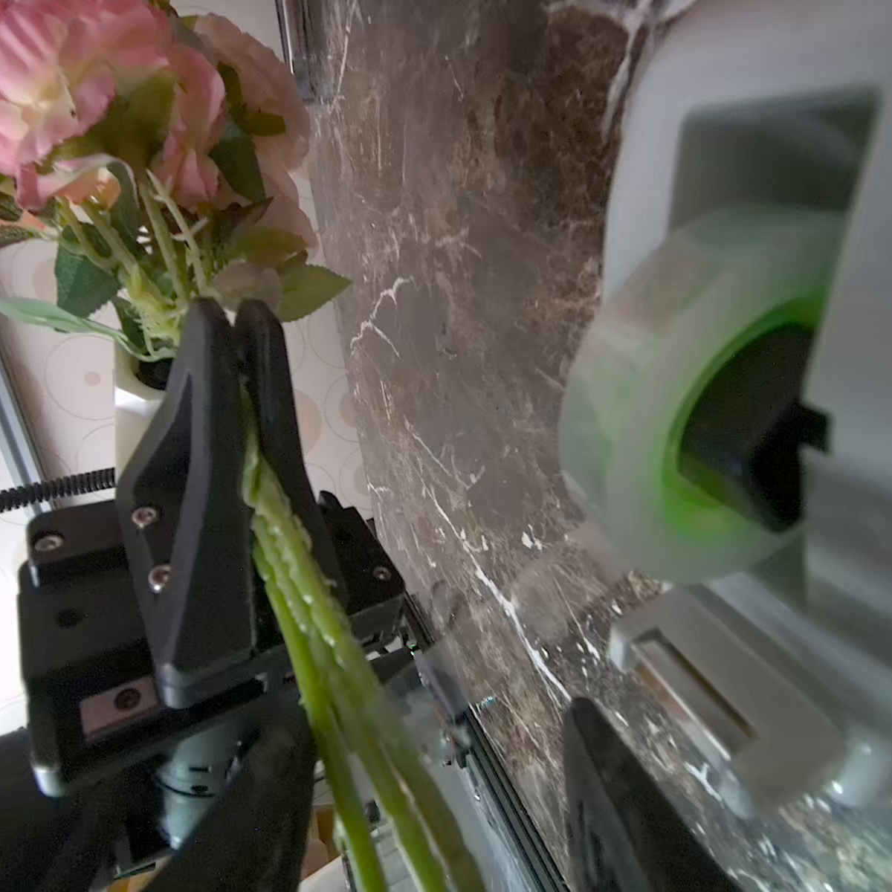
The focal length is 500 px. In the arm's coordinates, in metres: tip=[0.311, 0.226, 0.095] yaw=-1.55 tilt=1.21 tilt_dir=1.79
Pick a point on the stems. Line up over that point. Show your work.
Stems: at (395, 772)
Where the gripper would land: (623, 652)
Gap right in the picture ≈ 0.005 m (measured parallel to the ground, though from here the point appears left of the landing spot)
Gap up in the picture ≈ 0.002 m
Picture right, in the arm's axes = (cos(yaw), sin(yaw)) = (cos(-1.55), sin(-1.55)) = (0.021, -1.000)
Picture up, in the arm's axes = (-sin(yaw), cos(yaw)) = (1.000, 0.021)
Move = gap right × picture right + gap up × picture up = 0.005 × (0.021, -1.000) + 0.002 × (1.000, 0.021) = (0.002, -0.005) m
New position = tip + move = (0.311, 0.226) + (0.002, -0.005) = (0.313, 0.221) m
Length of the move = √(0.002² + (-0.005)²) = 0.005 m
Lined up to begin with (within 0.02 m)? 0.005 < 0.02, so yes
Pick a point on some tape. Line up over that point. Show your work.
Tape: at (884, 385)
Where the gripper would land: (623, 652)
Gap right in the picture ≈ 0.019 m
Gap up in the picture ≈ 0.074 m
Picture right, in the arm's axes = (cos(yaw), sin(yaw)) = (cos(-1.55), sin(-1.55)) = (0.021, -1.000)
Picture up, in the arm's axes = (-sin(yaw), cos(yaw)) = (1.000, 0.021)
Move = gap right × picture right + gap up × picture up = 0.019 × (0.021, -1.000) + 0.074 × (1.000, 0.021) = (0.074, -0.017) m
New position = tip + move = (0.311, 0.226) + (0.074, -0.017) = (0.385, 0.209) m
Length of the move = √(0.074² + (-0.017)²) = 0.076 m
Lined up to begin with (within 0.02 m)? 0.076 ≥ 0.02, so no
